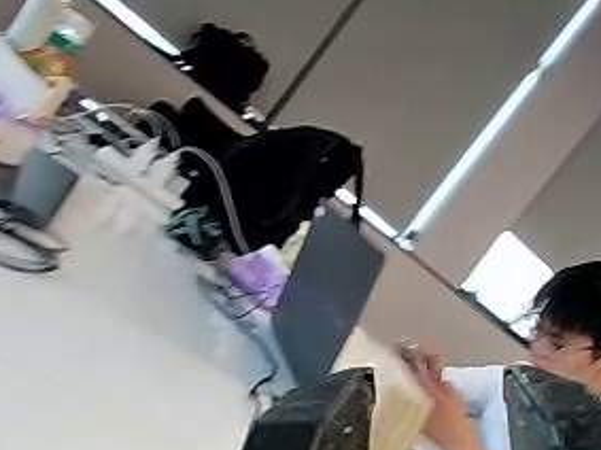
Seen from the camera, the spot at pixel (294, 364) lies at a depth of 95.8 centimeters.
Seen from the camera, the spot at pixel (7, 151) lies at a depth of 89.6 centimeters.
Seen from the camera, the spot at pixel (190, 285) lies at a depth of 106.0 centimeters.
Seen from the camera, the spot at pixel (593, 410) lies at a depth of 6.9 centimeters.
Seen from the camera, the spot at pixel (11, 105) lies at a depth of 89.5 centimeters.
Seen from the camera, the spot at pixel (30, 217) lies at a depth of 83.1 centimeters.
The straight-line distance between the spot at pixel (190, 285) and the spot at pixel (11, 105) is 33.1 centimeters.
